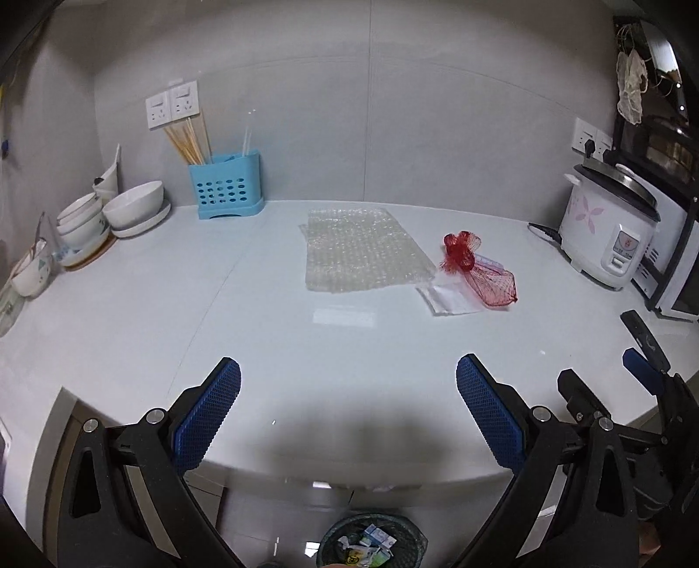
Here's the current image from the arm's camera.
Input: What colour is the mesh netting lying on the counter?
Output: Red
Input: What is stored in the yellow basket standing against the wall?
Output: The basket against the wall is blue, not yellow, and it holds chopsticks or similar thin sticks.
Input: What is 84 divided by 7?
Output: 12
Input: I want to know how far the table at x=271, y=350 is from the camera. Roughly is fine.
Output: 11 inches.
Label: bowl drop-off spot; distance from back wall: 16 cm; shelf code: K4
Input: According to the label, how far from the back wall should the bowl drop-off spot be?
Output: The label puts the bowl drop-off spot 16 cm from the back wall.
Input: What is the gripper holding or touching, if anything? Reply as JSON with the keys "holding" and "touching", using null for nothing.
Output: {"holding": null, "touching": null}
